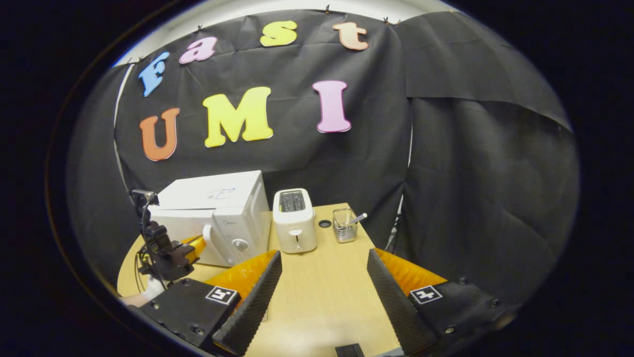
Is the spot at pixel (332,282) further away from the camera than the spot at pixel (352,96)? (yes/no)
No

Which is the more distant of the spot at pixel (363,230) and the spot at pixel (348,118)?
The spot at pixel (348,118)

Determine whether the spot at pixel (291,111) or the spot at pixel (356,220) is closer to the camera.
The spot at pixel (356,220)

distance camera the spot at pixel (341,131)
0.822 m

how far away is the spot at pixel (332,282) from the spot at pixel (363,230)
0.284 m

